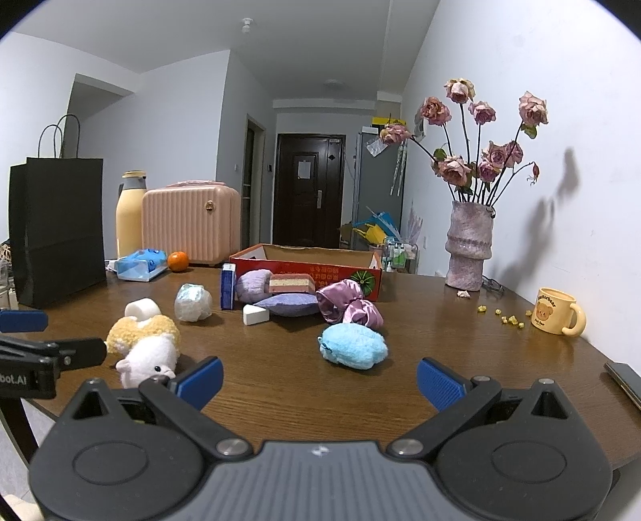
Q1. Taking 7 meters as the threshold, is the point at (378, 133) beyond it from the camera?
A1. No.

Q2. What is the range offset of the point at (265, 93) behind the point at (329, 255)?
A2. About 2.961 meters.

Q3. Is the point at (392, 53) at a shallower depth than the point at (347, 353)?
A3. No.

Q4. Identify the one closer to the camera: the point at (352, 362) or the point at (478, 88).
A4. The point at (352, 362).

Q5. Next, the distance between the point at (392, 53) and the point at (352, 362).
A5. About 3.190 meters.

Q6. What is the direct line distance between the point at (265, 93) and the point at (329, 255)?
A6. About 4.225 meters.

